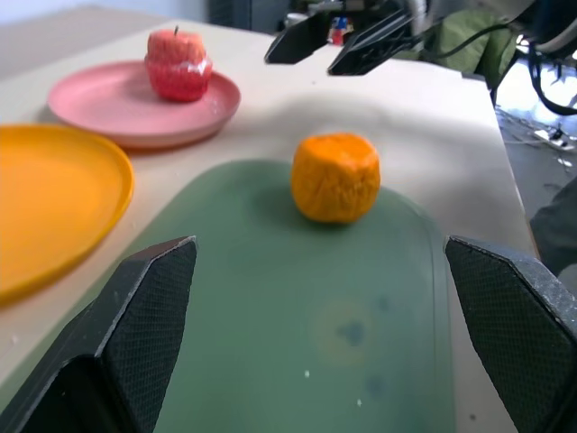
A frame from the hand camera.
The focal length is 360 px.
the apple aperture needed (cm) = 7
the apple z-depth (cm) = 38
